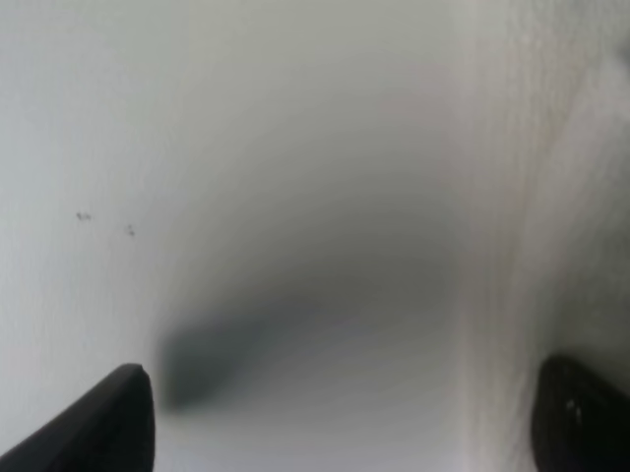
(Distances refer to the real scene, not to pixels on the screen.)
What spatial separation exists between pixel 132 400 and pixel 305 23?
77mm

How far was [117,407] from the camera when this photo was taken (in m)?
0.104

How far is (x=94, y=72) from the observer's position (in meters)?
0.115

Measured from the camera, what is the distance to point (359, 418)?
0.137 meters

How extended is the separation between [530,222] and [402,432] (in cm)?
5.6

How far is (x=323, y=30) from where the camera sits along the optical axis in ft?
0.367

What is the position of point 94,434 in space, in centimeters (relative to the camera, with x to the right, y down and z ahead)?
(-3.6, 3.1, 9.6)

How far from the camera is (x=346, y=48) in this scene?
112 mm

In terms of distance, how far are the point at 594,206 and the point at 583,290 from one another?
0.056 ft

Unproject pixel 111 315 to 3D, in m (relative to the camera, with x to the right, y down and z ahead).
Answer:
(-0.045, 0.016, 0.129)

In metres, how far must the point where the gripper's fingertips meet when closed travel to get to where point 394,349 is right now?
0.016

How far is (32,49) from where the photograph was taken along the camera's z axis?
4.46 inches

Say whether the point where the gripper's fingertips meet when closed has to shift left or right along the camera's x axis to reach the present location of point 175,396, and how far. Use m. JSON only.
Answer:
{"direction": "left", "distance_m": 0.036}

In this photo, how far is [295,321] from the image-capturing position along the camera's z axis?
0.129 meters

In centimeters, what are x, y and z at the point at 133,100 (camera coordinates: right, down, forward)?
(-3.6, -2.7, 11.6)

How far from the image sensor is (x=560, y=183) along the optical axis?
0.380ft

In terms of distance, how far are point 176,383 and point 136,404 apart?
0.068ft

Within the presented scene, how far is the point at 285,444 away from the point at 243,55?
0.282 feet

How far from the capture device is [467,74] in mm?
114

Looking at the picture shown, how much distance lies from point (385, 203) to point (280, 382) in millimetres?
47

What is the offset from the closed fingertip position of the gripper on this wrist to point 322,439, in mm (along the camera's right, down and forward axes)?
(-3, 16, 14)
